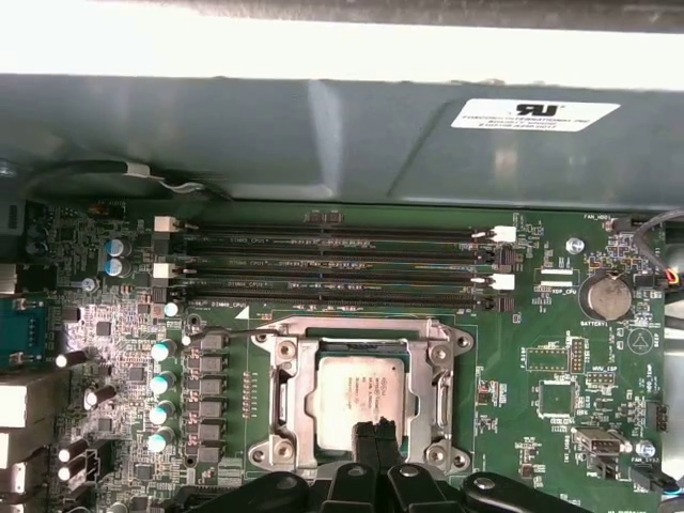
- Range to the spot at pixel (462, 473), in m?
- 0.198 meters
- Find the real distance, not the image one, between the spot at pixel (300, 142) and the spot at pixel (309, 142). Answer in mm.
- 3 millimeters
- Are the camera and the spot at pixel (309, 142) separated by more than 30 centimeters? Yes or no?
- no
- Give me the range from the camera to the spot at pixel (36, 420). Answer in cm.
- 17.7 centimeters
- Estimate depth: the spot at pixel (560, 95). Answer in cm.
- 7.8 centimeters
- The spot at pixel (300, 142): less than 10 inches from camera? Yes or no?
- yes
